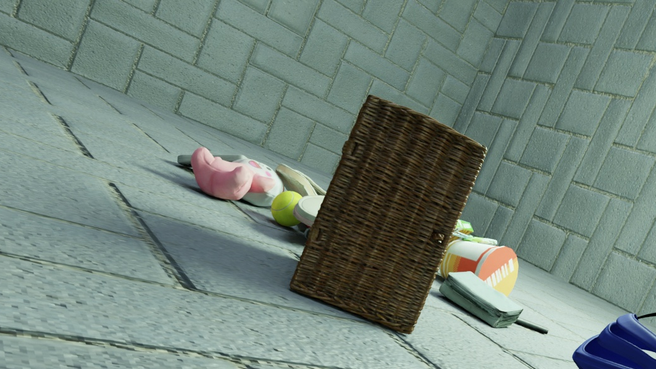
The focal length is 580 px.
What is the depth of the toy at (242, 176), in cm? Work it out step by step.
Opposite edges: (190, 164), (283, 187)
Actual size ≈ 18.5 cm
Size in pixels = sqrt((283 - 190)^2 + (187 - 164)^2) = 96 px
Depth = focal length * actual size / size in pixels = 580 * 18.5 / 96 = 111.8 cm
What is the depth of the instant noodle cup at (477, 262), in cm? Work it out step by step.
Opposite edges: (444, 254), (517, 275)
Actual size ≈ 16.1 cm
Size in pixels = sqrt((517 - 444)^2 + (275 - 254)^2) = 76 px
Depth = focal length * actual size / size in pixels = 580 * 16.1 / 76 = 122.9 cm
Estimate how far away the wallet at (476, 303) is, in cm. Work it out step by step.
Opposite edges: (446, 276), (514, 322)
Actual size ≈ 14.6 cm
Size in pixels = sqrt((514 - 446)^2 + (322 - 276)^2) = 82 px
Depth = focal length * actual size / size in pixels = 580 * 14.6 / 82 = 103.3 cm
